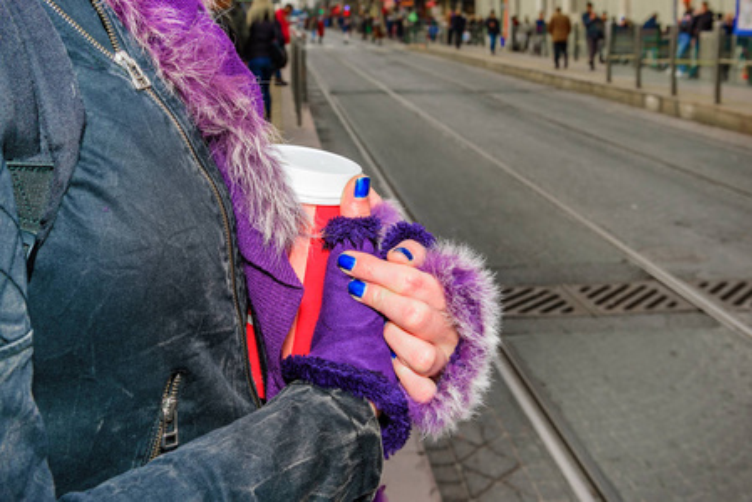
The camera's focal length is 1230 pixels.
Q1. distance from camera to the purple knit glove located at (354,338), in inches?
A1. 39.6 inches

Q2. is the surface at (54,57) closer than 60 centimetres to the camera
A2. no

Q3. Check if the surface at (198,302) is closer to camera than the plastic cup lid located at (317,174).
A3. yes

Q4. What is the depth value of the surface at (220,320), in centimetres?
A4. 93.0 centimetres

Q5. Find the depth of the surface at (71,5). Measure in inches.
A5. 34.3 inches

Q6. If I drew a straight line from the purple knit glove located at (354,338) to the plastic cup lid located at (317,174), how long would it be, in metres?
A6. 0.157 metres

